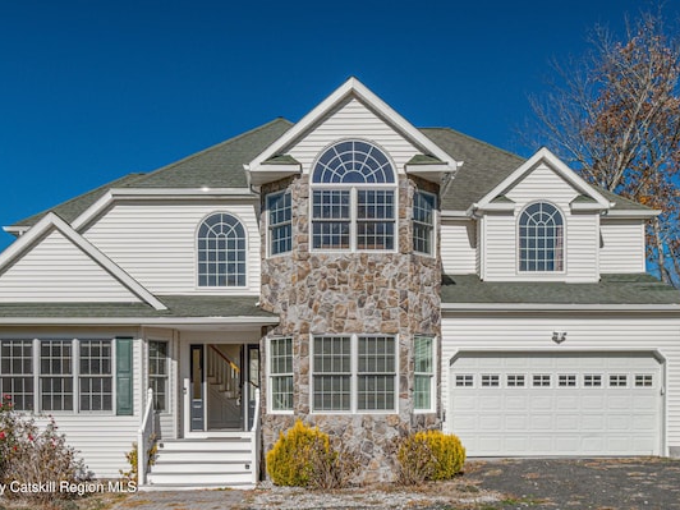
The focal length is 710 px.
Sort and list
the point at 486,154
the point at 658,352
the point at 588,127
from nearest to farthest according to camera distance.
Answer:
1. the point at 658,352
2. the point at 486,154
3. the point at 588,127

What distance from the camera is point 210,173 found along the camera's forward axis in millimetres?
17305

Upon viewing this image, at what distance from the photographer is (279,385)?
14639 mm

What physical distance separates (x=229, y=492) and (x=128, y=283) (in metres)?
4.77

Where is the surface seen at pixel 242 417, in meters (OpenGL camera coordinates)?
(-2.34, -3.88, -16.92)

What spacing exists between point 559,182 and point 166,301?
9790 millimetres

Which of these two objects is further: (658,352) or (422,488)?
(658,352)

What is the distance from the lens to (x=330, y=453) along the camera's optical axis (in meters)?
13.6

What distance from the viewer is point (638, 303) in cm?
1601

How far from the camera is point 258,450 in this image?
14.1 m

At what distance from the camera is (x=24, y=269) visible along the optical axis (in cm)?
1472

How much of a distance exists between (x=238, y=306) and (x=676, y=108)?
21766 millimetres

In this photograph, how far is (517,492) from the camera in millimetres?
12648

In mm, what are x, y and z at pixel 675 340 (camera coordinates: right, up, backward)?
(7632, -1949, -16340)

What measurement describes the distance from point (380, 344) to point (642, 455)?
22.9ft

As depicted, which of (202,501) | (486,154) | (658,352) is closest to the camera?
(202,501)

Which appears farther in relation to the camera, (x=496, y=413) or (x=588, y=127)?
(x=588, y=127)

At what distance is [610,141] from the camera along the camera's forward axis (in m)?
30.5

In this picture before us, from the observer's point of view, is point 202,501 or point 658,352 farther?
point 658,352

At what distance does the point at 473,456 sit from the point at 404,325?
4.09 m

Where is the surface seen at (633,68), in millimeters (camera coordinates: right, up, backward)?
(12086, 7693, -29558)

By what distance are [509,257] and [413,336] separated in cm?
422

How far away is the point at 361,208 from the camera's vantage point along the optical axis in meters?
14.4
